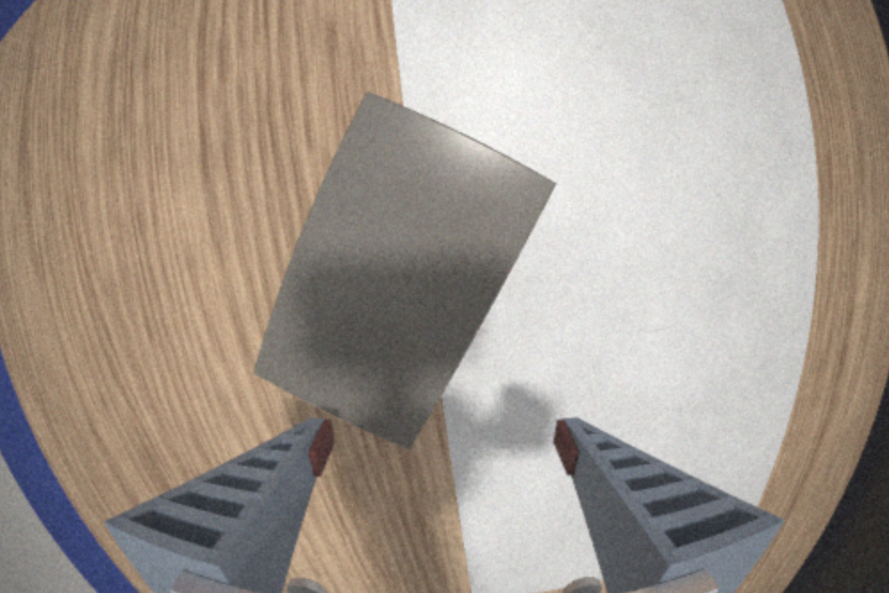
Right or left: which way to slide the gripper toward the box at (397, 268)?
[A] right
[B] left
B
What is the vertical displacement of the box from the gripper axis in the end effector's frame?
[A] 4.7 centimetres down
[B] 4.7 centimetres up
B
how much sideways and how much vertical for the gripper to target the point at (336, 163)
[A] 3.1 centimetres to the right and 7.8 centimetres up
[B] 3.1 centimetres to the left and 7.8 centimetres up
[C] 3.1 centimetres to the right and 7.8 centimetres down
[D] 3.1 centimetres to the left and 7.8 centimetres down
B
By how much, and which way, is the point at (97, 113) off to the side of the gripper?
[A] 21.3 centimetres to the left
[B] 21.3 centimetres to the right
A
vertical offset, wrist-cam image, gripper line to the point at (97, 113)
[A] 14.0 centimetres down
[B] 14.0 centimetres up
B
